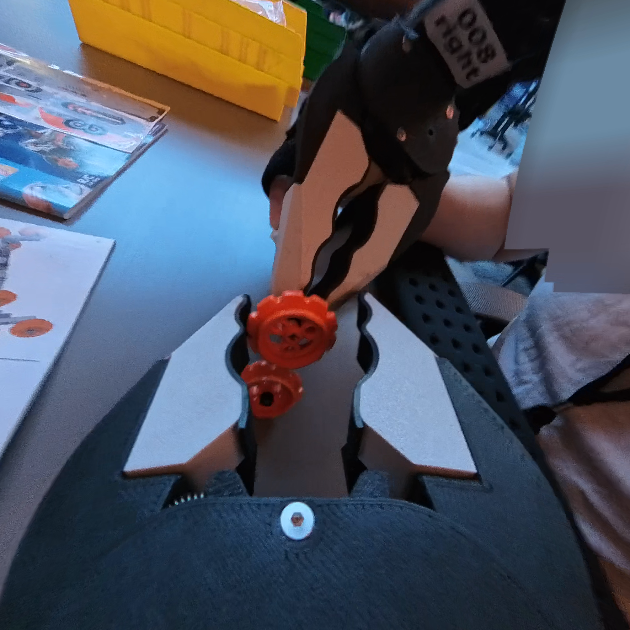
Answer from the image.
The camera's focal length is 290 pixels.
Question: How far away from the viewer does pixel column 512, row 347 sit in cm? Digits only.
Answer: 30.6

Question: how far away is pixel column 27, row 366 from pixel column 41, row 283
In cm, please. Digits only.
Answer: 5.7

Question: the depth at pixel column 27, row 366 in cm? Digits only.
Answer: 13.5

